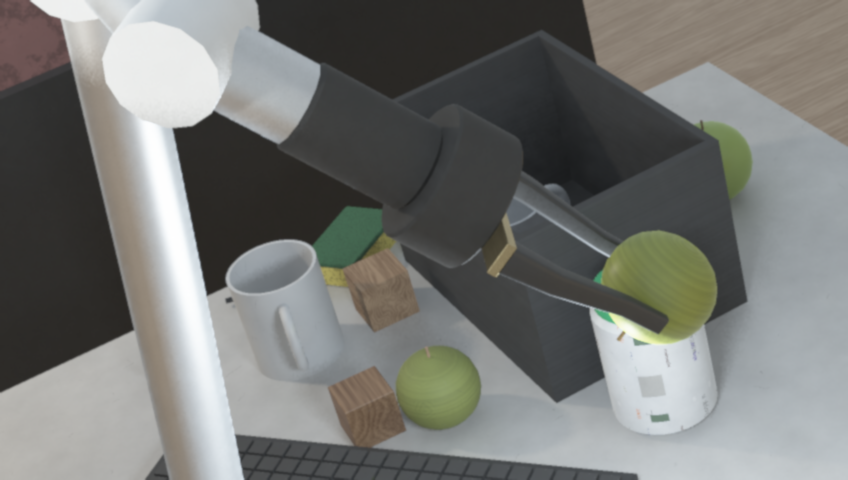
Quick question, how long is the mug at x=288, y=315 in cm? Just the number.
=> 13
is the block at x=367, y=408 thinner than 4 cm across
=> no
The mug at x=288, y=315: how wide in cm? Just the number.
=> 8
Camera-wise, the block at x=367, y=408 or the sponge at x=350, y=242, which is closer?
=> block
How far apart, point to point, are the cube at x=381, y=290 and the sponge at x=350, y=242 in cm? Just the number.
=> 12
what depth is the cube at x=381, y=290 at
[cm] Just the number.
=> 169
